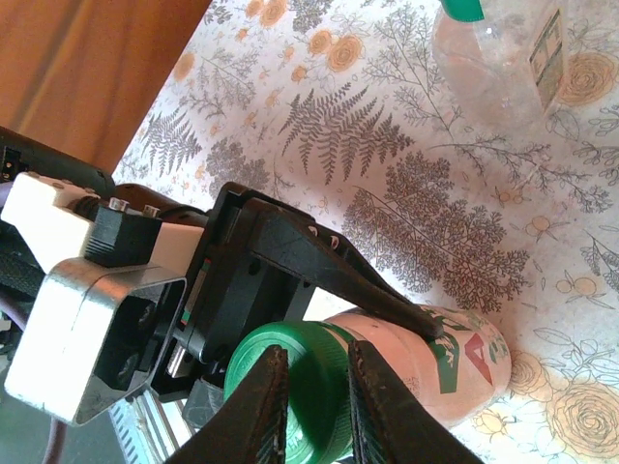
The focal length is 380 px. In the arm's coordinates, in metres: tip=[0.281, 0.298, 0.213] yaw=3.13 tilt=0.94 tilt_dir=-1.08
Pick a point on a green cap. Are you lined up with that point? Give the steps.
Green cap: pixel (319, 430)
Where the gripper would land if lowered vertically: (318, 361)
Offset right in the image ≈ 0.000 m
Offset up in the image ≈ -0.016 m
Image right, in the arm's axes = (cos(yaw), sin(yaw)) = (cos(3.13), sin(3.13)) = (-1.000, 0.012)
Image up, in the arm's axes = (-sin(yaw), cos(yaw)) = (-0.012, -1.000)
Move = offset right · image right + offset up · image up = 0.000 · (-1.000, 0.012) + (-0.016) · (-0.012, -1.000) = (0.000, 0.016) m
Goal = tip + move = (0.281, 0.298) + (0.000, 0.016) = (0.281, 0.314) m
Length of the move = √(0.000² + 0.016²) = 0.016 m
Lined up (within 0.02 m)? 0.016 < 0.02, so yes
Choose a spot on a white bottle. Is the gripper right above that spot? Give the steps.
White bottle: pixel (499, 50)
Where the gripper would land if lowered vertically: (318, 361)
Offset right in the image ≈ 0.050 m
Offset up in the image ≈ 0.155 m
Image right, in the arm's axes = (cos(yaw), sin(yaw)) = (cos(3.13), sin(3.13)) = (-1.000, 0.012)
Image up, in the arm's axes = (-sin(yaw), cos(yaw)) = (-0.012, -1.000)
Move = offset right · image right + offset up · image up = 0.050 · (-1.000, 0.012) + 0.155 · (-0.012, -1.000) = (-0.052, -0.154) m
Goal = tip + move = (0.281, 0.298) + (-0.052, -0.154) = (0.229, 0.144) m
Length of the move = √((-0.052)² + (-0.154)²) = 0.163 m
Lined up (within 0.02 m)? 0.163 ≥ 0.02, so no
